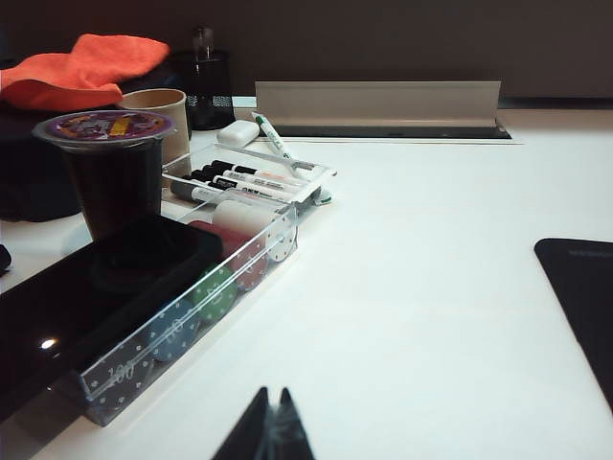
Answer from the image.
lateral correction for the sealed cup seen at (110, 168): left
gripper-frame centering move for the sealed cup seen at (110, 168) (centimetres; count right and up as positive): -13.1, -2.7
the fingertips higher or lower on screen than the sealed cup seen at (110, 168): lower
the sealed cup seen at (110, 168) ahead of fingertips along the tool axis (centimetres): 21.3
